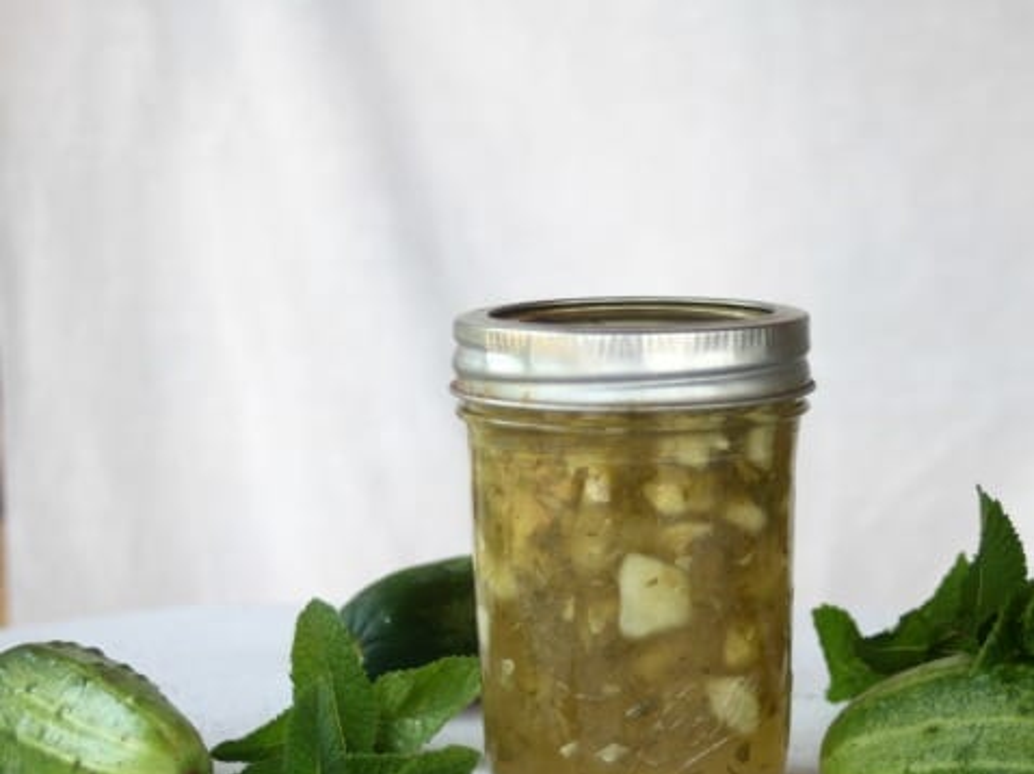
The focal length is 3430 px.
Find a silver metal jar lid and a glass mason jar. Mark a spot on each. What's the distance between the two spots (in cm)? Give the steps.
Silver metal jar lid: at (630, 355), depth ~ 65.3 cm
Glass mason jar: at (632, 554), depth ~ 66.1 cm
Gap in the image plane ~ 3.8 cm
Depth gap = 66.1 - 65.3 = 0.8 cm
Straight-line distance = sqrt(gap in the image plane**2 + depth gap**2) = sqrt(3.8**2 + 0.8**2) = 3.9 cm
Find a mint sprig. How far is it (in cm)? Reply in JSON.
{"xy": [974, 612], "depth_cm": 69.9}
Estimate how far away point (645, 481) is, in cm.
65.9
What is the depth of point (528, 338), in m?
0.659
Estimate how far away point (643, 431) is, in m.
0.658
